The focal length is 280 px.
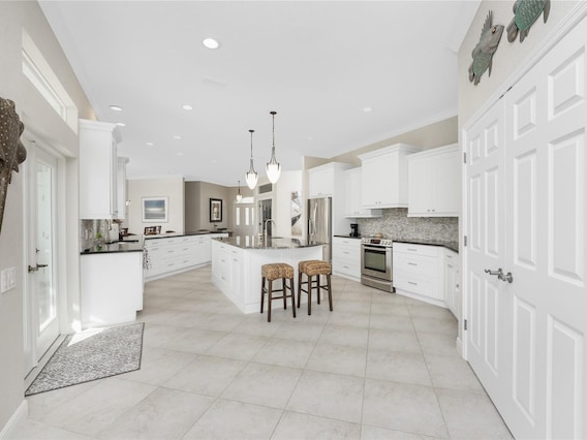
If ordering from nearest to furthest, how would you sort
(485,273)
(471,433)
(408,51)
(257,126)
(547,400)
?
(547,400) < (471,433) < (485,273) < (408,51) < (257,126)

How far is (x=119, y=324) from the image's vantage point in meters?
3.48

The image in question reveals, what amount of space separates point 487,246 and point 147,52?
3.45m

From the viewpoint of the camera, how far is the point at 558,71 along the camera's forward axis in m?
1.22

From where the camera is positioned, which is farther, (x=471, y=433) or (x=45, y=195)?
(x=45, y=195)

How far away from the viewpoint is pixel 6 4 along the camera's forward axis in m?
1.72

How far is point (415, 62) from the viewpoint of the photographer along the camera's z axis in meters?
2.98

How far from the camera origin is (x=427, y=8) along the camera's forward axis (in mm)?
2229

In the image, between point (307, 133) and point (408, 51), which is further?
point (307, 133)

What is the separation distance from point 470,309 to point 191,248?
664cm

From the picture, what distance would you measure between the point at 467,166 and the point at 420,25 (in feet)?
4.22

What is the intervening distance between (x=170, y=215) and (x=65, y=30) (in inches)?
300

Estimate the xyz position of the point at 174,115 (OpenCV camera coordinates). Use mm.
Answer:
(-1834, -1619, 4427)

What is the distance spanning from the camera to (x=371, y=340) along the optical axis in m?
2.95

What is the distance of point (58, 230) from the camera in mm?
3149

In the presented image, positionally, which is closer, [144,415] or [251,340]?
[144,415]

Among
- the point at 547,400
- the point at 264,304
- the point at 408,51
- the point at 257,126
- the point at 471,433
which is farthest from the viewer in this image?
the point at 257,126

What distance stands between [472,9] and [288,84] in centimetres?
191

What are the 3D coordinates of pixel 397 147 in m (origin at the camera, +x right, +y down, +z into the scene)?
(1.78, -1.24, 4.80)

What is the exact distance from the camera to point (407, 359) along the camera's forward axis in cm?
252

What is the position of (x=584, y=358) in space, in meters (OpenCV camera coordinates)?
(1.11, 0.53, 1.06)

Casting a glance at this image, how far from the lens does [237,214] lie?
39.7 ft

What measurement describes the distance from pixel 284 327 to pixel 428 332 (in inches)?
63.8
